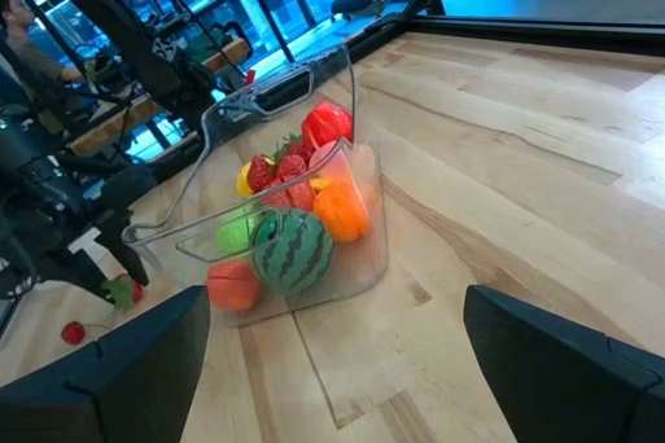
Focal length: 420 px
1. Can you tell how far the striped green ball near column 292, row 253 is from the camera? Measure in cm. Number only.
29
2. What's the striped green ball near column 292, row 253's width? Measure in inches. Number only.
2
